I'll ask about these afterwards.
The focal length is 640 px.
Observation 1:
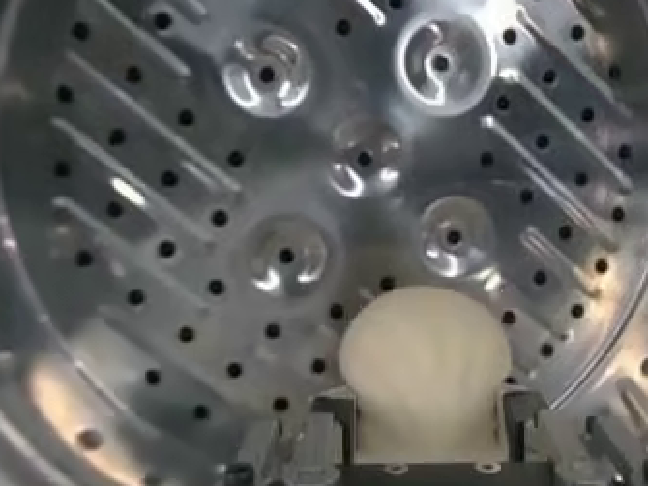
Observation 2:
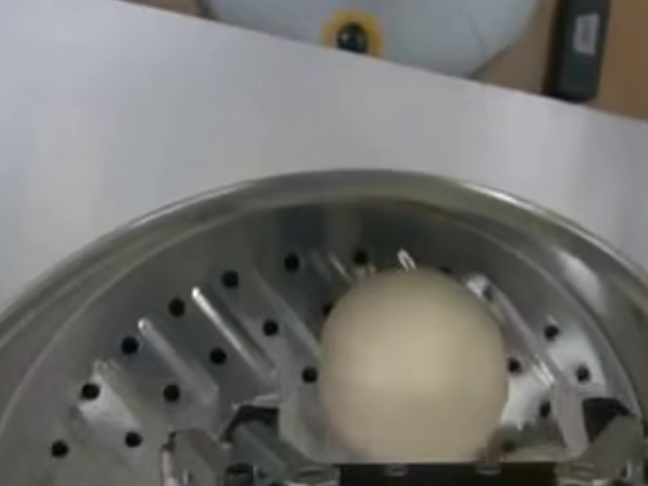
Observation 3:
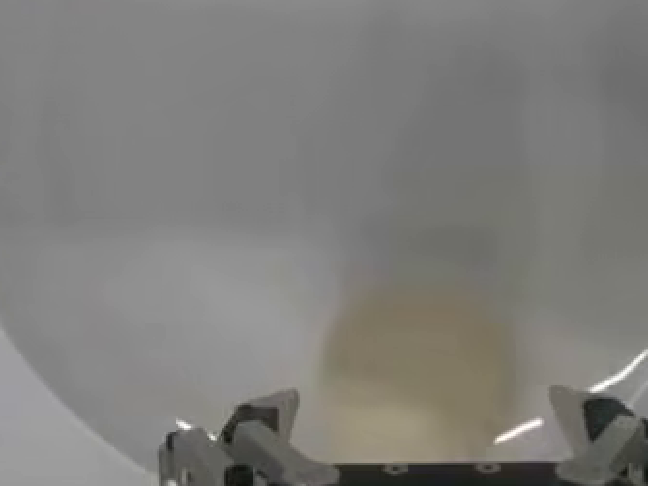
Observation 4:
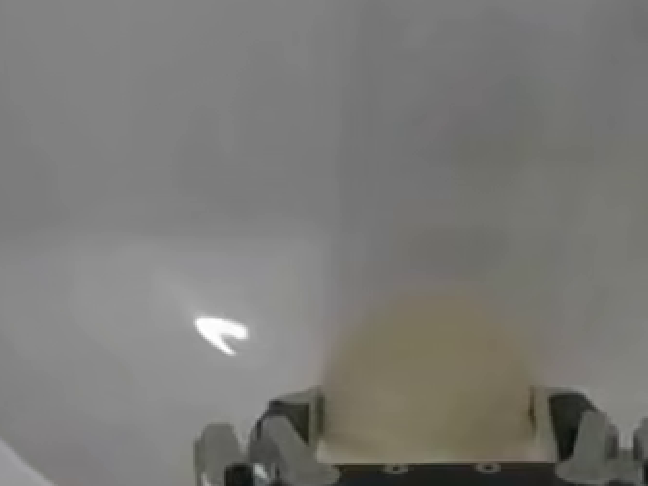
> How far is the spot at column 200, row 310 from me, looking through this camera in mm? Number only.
230
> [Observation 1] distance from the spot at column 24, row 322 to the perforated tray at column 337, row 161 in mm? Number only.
130
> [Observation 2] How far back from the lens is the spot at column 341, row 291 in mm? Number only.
257
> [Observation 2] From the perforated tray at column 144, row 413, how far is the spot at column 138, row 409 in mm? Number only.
3
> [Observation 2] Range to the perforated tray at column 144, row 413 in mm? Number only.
253
